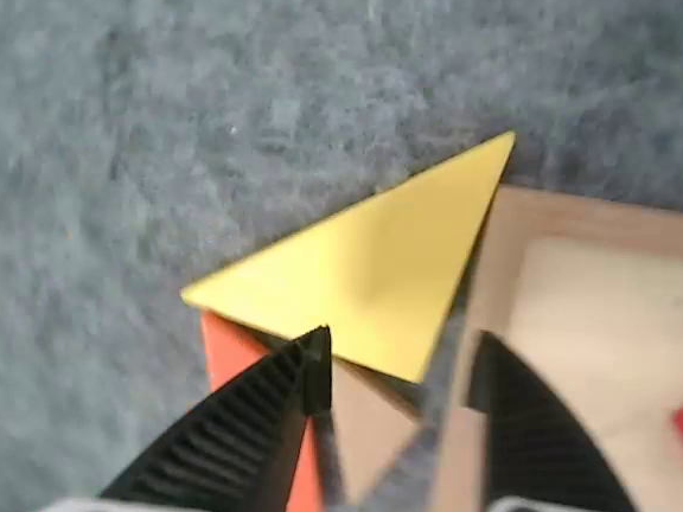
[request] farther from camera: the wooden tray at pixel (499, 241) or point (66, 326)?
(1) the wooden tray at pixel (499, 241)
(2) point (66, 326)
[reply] 2
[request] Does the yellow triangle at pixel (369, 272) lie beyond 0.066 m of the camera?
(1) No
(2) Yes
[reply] 2
